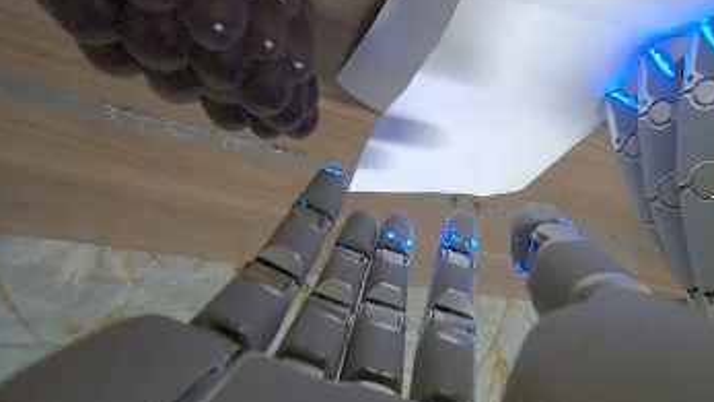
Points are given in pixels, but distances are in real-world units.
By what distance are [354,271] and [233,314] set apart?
4.6 cm

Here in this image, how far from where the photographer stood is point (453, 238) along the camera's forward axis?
6.12 inches

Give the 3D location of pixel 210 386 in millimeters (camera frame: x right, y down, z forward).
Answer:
(-21, 25, 66)

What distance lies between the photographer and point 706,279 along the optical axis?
0.509 ft

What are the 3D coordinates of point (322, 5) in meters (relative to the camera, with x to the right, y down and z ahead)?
(-0.012, -0.069, 0.197)

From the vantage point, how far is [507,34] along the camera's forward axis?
7.74 inches

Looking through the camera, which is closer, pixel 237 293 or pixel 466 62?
pixel 237 293

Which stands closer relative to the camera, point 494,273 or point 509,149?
point 509,149

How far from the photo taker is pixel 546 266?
9.9 cm

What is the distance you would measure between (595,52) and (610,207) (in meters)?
0.202

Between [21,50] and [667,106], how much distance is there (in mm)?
273

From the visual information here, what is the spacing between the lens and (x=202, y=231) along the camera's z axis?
43.9cm

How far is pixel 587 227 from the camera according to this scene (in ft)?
1.327

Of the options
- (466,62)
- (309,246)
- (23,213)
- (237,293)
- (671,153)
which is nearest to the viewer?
(237,293)

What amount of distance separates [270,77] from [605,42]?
0.140 m

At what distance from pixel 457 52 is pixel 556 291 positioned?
141 mm

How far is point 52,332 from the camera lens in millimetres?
439

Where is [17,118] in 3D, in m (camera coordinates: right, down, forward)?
(-0.178, -0.037, 0.281)

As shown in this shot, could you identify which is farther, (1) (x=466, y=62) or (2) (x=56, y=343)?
(2) (x=56, y=343)

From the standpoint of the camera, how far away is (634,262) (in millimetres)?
500

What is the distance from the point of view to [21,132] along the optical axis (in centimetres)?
29.4

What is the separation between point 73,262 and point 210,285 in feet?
0.397

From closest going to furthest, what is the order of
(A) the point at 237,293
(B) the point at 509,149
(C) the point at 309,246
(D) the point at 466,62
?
(A) the point at 237,293 → (C) the point at 309,246 → (D) the point at 466,62 → (B) the point at 509,149
